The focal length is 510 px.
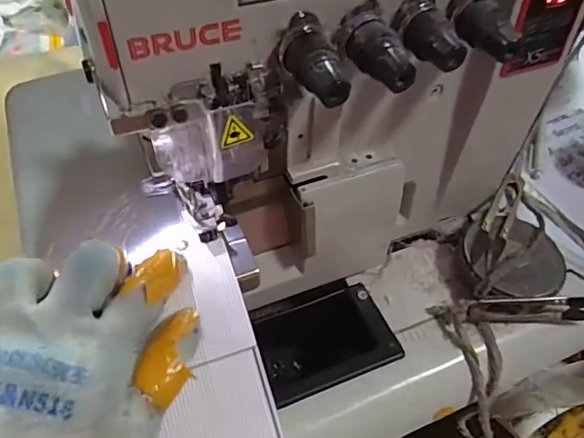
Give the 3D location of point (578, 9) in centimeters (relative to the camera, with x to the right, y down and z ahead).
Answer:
(16.8, -12.3, 29.7)

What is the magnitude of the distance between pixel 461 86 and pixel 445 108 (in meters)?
0.017

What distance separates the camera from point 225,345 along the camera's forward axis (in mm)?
254

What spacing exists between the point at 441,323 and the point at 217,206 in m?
0.193

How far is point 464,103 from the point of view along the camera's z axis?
32.8 centimetres

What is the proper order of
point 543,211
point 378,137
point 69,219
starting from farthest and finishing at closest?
point 543,211 > point 378,137 > point 69,219

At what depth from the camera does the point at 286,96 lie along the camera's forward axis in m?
0.261

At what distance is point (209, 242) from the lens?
27.7cm

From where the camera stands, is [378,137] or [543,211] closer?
[378,137]

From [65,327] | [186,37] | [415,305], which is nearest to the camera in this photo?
[65,327]

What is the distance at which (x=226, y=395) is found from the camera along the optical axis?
24.6cm

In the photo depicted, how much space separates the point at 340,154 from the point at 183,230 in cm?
10.4

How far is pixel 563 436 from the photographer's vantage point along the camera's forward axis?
550 mm

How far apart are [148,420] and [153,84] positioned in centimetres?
14.9

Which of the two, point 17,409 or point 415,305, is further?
point 415,305

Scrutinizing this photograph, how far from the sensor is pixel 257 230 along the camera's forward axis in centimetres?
32.1

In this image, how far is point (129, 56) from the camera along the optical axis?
0.221 m

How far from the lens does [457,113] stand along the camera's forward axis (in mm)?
334

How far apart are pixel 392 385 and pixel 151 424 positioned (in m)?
0.180

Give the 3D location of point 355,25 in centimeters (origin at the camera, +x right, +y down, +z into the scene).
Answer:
(3.1, -9.4, 24.6)

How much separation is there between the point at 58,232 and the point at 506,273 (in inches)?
11.84

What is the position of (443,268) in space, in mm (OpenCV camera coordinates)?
(121, 39, 405)

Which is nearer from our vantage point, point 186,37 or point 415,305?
point 186,37
